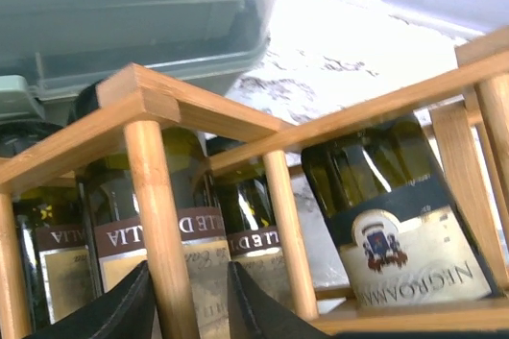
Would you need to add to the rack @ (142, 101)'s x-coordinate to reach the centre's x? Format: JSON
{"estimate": "yes"}
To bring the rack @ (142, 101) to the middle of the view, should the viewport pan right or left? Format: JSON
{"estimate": "left"}
